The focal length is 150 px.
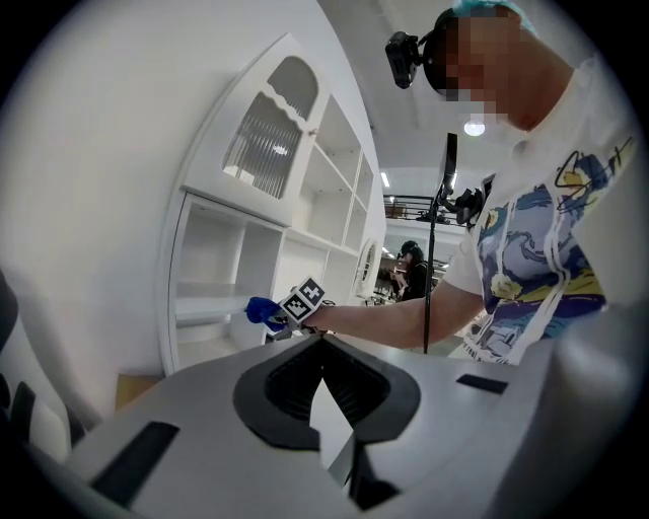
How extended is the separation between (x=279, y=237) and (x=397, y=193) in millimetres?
5410

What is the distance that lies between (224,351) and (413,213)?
5.09m

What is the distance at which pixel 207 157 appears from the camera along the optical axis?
0.22 metres

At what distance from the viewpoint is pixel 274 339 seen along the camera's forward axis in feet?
1.91

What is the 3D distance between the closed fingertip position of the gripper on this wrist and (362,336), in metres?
0.25

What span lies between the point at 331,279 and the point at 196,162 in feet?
3.33

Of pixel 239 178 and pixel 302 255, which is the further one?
pixel 302 255

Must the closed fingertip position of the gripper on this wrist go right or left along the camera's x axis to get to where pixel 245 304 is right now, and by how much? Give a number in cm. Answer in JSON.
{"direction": "left", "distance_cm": 22.6}

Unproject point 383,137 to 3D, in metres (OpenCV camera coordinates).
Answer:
(1.767, -3.560, 3.569)

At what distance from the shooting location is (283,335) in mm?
640

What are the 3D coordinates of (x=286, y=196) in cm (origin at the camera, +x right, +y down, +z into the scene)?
(-10.2, -17.9, 40.6)

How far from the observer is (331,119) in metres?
0.59

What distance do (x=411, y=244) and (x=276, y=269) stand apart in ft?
5.11

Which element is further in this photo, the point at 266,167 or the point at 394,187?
the point at 394,187

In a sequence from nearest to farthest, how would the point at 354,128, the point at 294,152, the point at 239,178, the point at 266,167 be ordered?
the point at 239,178 < the point at 266,167 < the point at 294,152 < the point at 354,128

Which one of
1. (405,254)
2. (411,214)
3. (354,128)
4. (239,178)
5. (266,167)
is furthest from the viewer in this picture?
(411,214)

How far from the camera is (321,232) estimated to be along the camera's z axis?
2.750 ft

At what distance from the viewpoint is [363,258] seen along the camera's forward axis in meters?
1.78

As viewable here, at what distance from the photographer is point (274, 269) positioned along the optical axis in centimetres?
45.7

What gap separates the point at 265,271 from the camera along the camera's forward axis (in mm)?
476

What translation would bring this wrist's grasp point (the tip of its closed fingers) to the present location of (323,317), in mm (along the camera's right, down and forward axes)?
(-5, 84, 238)

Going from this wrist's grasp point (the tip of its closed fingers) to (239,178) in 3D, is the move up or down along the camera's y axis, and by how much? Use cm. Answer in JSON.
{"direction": "up", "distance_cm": 23.6}

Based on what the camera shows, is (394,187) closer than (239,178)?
No

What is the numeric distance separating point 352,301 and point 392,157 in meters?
4.56

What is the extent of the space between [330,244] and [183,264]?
561 mm

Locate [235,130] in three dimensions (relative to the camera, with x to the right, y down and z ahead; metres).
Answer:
(-0.186, -0.277, 0.241)

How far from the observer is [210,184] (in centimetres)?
24.0
